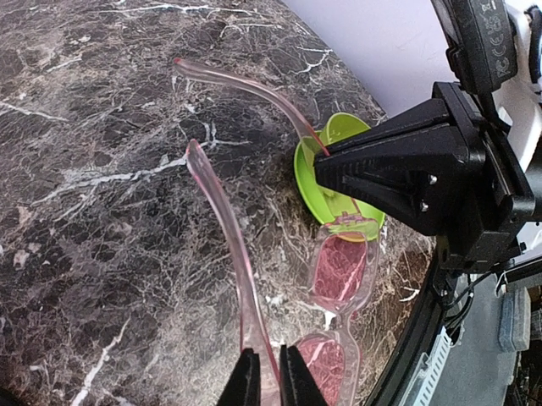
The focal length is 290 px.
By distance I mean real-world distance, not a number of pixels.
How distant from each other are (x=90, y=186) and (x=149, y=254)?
0.254ft

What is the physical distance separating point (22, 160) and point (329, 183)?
0.248 metres

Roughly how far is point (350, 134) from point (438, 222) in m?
0.244

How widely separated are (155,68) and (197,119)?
87 mm

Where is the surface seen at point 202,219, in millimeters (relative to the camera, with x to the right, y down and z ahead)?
(-55, 14, 258)

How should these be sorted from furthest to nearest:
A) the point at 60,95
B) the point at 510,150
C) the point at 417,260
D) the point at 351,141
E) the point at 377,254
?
the point at 417,260, the point at 377,254, the point at 60,95, the point at 351,141, the point at 510,150

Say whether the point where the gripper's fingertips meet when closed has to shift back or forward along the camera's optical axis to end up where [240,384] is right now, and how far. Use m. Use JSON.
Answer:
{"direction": "back", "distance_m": 0.024}

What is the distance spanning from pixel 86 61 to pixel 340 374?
1.425ft

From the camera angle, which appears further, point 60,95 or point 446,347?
point 446,347

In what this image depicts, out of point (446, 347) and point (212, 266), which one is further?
point (446, 347)

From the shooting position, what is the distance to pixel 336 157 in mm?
148

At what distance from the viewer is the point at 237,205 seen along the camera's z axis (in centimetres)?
28.2

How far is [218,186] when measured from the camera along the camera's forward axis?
27.8 cm

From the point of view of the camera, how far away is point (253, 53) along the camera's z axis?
396 millimetres

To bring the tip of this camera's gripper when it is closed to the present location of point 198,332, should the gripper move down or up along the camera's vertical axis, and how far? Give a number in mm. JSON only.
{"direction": "down", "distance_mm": 50}

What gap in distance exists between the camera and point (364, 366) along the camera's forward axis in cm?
28.0

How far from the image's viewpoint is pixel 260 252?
0.274 metres

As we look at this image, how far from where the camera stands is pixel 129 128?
0.830ft

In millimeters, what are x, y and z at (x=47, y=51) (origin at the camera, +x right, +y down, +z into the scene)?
(-242, -171, 230)

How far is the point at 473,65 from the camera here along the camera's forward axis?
7.9cm

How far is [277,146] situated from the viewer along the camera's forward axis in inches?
13.39

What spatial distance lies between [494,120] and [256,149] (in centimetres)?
24.7

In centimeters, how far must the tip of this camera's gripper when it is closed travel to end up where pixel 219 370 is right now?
15.0

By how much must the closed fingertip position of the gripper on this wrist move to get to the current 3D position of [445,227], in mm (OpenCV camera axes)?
(96, -42, 43)

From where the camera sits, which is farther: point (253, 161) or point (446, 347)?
point (446, 347)

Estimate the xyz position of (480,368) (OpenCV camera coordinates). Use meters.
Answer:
(0.431, 0.327, 0.401)

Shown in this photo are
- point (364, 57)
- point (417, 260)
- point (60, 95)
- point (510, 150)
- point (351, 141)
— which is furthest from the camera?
point (364, 57)
